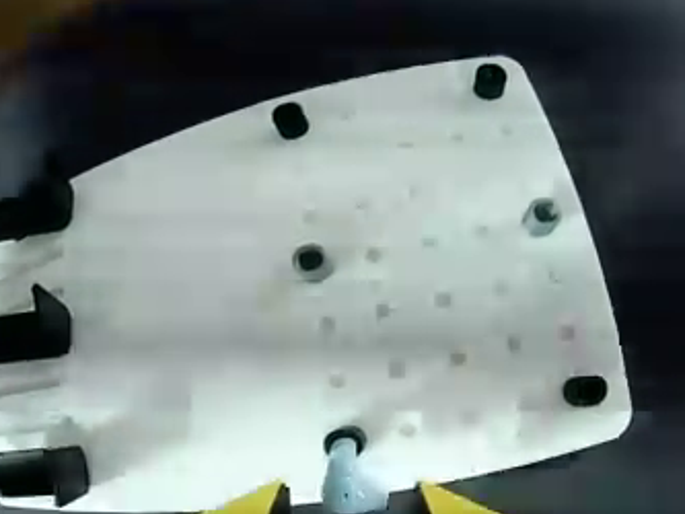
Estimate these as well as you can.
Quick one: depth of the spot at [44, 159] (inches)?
about 8.3in
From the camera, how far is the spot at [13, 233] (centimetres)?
about 16.9cm
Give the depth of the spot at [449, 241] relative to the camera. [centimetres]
about 14.8cm
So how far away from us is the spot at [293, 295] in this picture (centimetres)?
about 15.1cm
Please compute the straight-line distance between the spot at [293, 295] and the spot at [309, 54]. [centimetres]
about 11.7cm
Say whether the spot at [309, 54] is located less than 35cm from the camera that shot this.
yes
